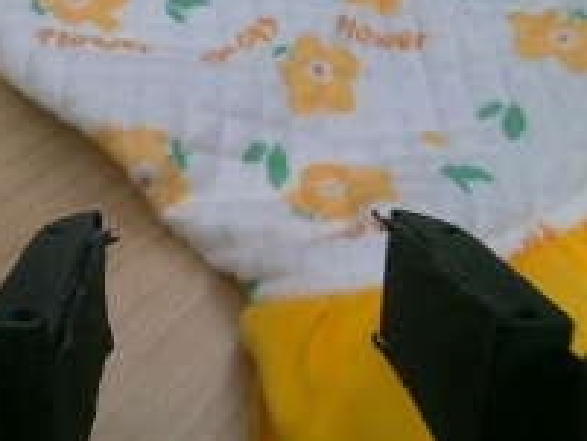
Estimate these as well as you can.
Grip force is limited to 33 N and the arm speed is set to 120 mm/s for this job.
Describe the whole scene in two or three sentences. A white quilted fabric item printed with orange flowers, green leaves and lettering lies on a light wood-grain surface. A plain bright yellow section of fabric adjoins it at the lower right. Two black gripper jaws reach in from the bottom of the view.
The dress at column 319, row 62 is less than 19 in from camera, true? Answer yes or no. yes
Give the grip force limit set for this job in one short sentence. The grip force limit is 33 N.
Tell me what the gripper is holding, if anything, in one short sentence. The gripper isn't holding anything.
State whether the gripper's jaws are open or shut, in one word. Open
